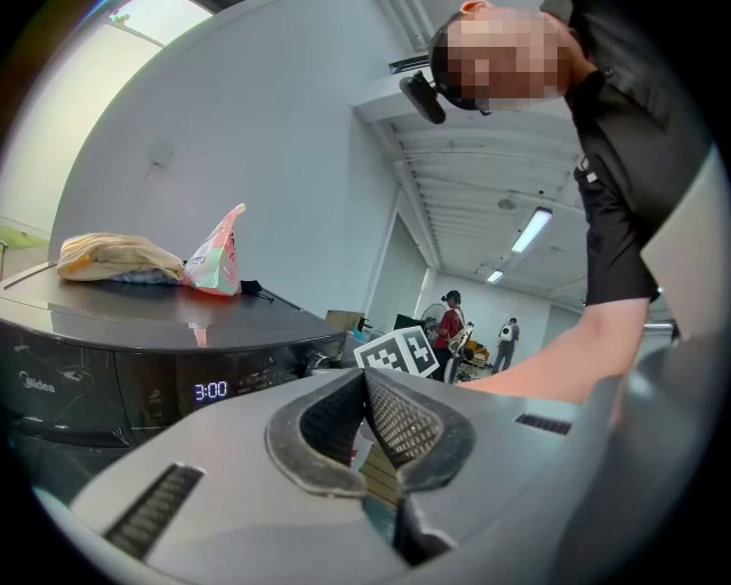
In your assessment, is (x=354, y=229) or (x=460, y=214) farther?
(x=460, y=214)

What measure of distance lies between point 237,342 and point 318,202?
1.140 metres

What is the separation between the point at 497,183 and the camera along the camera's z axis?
1.565 m

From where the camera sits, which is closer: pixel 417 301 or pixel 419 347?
pixel 419 347

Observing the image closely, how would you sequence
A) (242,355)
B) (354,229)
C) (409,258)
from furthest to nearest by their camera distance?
(409,258) → (354,229) → (242,355)

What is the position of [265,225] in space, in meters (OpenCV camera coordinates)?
(-0.550, -0.343, 0.838)

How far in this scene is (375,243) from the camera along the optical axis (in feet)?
6.188

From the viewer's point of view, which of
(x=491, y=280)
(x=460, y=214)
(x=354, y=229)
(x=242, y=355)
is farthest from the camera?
(x=491, y=280)

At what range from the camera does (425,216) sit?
2.811 meters

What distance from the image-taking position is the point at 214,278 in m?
0.287

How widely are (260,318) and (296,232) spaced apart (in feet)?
2.847

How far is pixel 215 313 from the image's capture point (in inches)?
8.85

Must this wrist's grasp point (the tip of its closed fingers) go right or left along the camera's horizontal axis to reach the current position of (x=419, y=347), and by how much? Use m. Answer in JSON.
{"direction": "right", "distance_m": 0.063}

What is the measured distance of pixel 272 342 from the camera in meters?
0.218

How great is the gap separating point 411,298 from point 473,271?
6.258 ft

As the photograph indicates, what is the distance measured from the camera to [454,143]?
4.337 feet

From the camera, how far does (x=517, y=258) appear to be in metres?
2.794

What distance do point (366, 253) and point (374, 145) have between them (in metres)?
1.092

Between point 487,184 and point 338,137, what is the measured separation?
1801 millimetres

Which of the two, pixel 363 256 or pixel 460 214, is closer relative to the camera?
pixel 363 256

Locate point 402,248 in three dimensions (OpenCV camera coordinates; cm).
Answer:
(64.1, -68.9, 292.2)

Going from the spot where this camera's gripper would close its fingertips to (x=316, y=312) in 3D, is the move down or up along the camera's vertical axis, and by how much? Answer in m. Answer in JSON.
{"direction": "down", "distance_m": 0.147}

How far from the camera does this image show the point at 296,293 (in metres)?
1.145

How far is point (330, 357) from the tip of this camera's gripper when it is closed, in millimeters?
266

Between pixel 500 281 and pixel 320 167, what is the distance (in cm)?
506.7

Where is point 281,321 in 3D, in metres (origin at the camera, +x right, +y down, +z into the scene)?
(-0.166, 0.067, 0.317)

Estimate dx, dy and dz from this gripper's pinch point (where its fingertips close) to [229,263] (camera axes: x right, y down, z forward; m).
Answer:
(-0.322, -0.110, 0.223)
